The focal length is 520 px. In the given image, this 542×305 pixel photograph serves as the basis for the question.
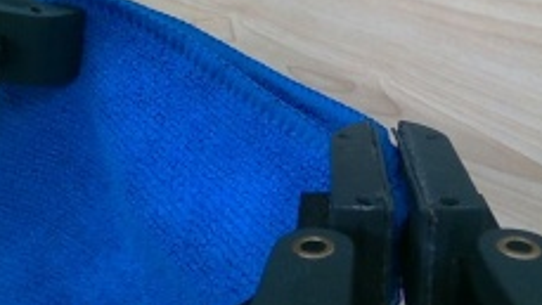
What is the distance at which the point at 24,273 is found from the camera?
0.141 m

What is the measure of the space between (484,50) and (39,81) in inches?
6.84

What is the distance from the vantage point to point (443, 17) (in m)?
0.236

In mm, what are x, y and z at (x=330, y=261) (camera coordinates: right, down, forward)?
(8, 14, 65)

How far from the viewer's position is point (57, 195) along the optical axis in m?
0.142

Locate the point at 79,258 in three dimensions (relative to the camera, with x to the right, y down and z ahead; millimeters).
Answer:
(-46, 26, 133)

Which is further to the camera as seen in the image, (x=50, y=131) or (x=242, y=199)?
(x=50, y=131)

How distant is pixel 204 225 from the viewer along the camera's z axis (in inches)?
4.49

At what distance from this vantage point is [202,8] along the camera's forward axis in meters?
0.287

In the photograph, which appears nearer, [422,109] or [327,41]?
[422,109]

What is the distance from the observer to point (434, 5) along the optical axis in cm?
24.1

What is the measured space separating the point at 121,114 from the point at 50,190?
2.7 cm

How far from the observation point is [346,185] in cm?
7.9

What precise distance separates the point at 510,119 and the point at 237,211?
136 mm

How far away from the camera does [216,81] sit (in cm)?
12.8

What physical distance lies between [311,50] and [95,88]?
0.400ft

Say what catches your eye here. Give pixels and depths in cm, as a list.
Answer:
- cloth [136, 204]: 12.8 cm

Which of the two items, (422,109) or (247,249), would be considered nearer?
(247,249)
